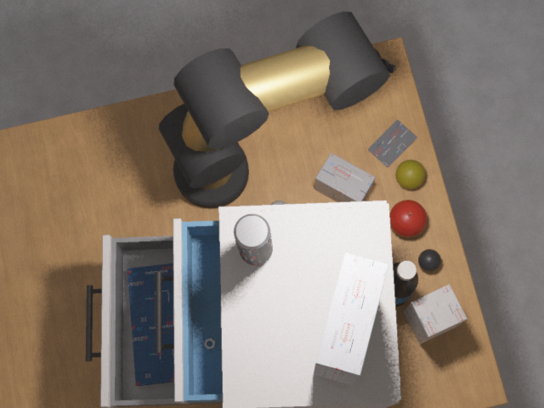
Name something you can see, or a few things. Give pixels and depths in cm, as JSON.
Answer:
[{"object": "box", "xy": [434, 314], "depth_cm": 163.1}]

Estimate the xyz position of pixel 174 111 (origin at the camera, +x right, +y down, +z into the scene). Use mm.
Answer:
(-165, -157, 1611)

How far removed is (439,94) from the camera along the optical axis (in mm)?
2533

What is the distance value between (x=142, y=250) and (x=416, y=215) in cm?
50.4

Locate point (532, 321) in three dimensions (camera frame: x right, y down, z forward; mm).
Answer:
(655, 296, 2381)

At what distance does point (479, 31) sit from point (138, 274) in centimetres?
134.7

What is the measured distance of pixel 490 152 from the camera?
249.0 cm

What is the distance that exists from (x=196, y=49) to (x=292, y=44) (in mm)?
262

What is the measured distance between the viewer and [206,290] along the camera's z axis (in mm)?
1568

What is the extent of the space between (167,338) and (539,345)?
112.8 cm

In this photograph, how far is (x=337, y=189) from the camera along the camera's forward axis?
173.8 centimetres

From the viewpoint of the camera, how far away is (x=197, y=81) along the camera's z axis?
1467 mm

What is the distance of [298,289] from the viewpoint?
1.464m

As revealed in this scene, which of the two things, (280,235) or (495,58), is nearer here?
(280,235)

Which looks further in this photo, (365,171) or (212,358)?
(365,171)

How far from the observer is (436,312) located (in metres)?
1.632

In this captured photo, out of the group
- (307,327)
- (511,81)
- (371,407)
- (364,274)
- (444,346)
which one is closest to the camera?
(364,274)

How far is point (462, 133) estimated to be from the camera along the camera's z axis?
2505 millimetres
